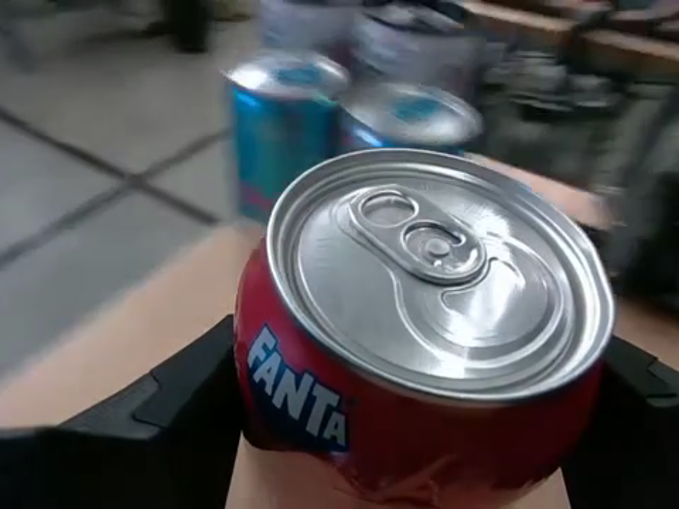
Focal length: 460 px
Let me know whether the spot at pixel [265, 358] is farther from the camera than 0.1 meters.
no
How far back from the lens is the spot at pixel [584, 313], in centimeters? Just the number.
7.3
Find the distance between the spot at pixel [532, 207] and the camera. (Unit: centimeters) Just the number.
8.5
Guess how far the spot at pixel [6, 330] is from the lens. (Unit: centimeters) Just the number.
134.8
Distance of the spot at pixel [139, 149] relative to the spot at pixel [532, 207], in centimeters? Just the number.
229.7
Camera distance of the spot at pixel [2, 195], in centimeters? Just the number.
180.0
